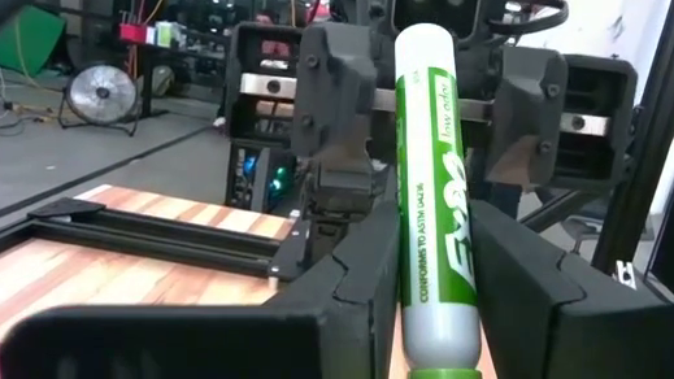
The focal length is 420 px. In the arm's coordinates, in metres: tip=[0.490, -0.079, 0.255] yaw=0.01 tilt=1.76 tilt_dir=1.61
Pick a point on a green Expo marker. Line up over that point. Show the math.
Green Expo marker: at (442, 332)
Spot straight below the gripper: (436, 222)
Error right in the picture ≈ 0.001 m
Error up in the picture ≈ -0.030 m
Picture right, in the arm's axes = (cos(yaw), sin(yaw)) = (cos(0.01), sin(0.01)) = (1.000, 0.010)
Picture up, in the arm's axes = (-sin(yaw), cos(yaw)) = (-0.010, 1.000)
Move = error right * picture right + error up * picture up = 0.001 * (1.000, 0.010) + (-0.030) * (-0.010, 1.000) = (0.001, -0.030) m
Goal = tip + move = (0.490, -0.079) + (0.001, -0.030) = (0.491, -0.109) m
Length of the move = sqrt(0.001^2 + (-0.030)^2) = 0.030 m
Lined up before the move (within 0.02 m)? 0.030 >= 0.02, so no
